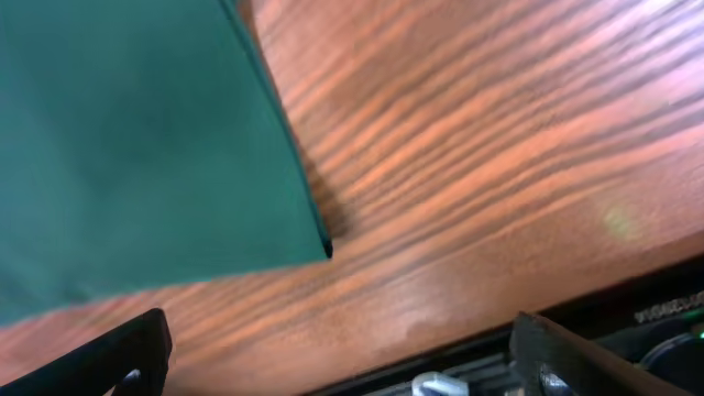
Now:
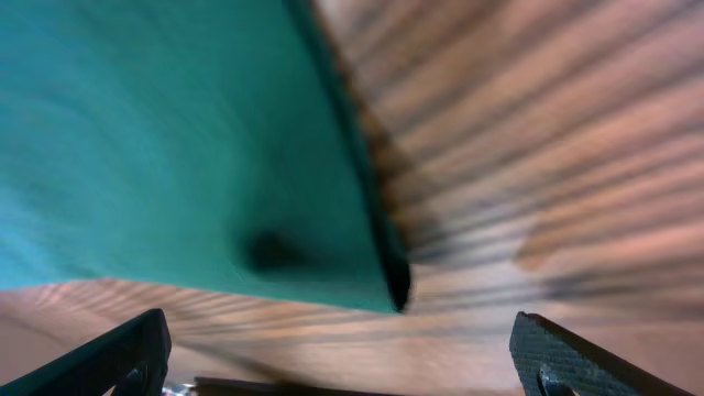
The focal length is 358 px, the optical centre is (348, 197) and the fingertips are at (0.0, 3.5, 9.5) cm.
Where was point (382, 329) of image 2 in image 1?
[314, 305]
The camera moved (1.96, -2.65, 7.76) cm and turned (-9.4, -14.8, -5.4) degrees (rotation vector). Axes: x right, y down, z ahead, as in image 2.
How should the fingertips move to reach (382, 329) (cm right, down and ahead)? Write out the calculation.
In image 1: (314, 305)
Lens distortion: small
Corrected for the turn = (314, 305) rotated by (9.4, 14.8, 5.4) degrees = (400, 244)
Shift in y = 244 − 329 = -85 px
Pixels from centre = 244 − 197 = 47 px
Depth = (focal length × move down − pixels from centre × move ahead) ÷ shift = (358 × (-2.65) − 47 × 7.76) ÷ (-85) = (-948.7 − 364.72) ÷ (-85) = -1313.42 ÷ (-85) = 15.5 cm
Right of the camera = (x − centre x) × depth ÷ focal length = (382 − 348) × 15.5 ÷ 358 = 1.5 cm
Down from the camera = (y − centre y) × depth ÷ focal length = (329 − 197) × 15.5 ÷ 358 = 5.7 cm
Offset = (right, down, depth) − fingertips = (1.5, 5.7, 15.5) − (0.0, 3.5, 9.5) = (1.5, 2.2, 6.0) cm
Would the fingertips close on that exact spot? no
